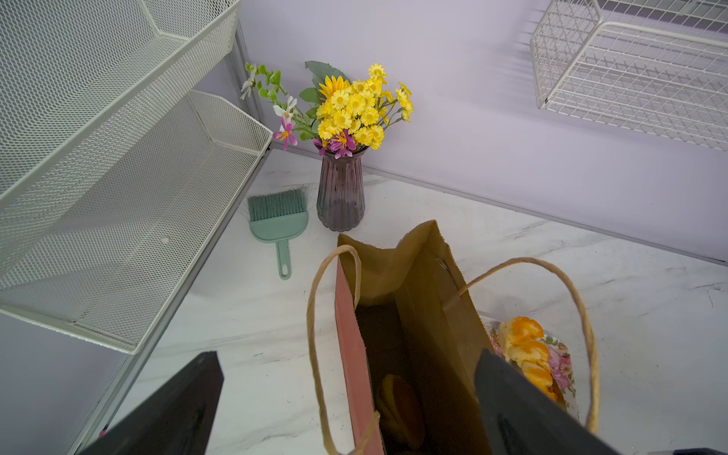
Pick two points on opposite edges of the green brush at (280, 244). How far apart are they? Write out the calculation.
Physical size ≈ 18.9 cm
Edges: (276, 193), (284, 279)
Apparent size = √((284 − 276)² + (279 − 193)²) = 86 px
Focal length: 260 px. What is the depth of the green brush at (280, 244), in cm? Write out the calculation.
Distance from the camera = focal length × physical size / apparent size = 260 × 18.9 / 86 = 57.1 cm
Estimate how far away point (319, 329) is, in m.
0.45
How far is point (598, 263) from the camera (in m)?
0.55
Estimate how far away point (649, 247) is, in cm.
58.3
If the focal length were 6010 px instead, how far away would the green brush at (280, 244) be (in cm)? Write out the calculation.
Distance from the camera = focal length × physical size / apparent size = 6010 × 18.9 / 86 = 1320.8 cm
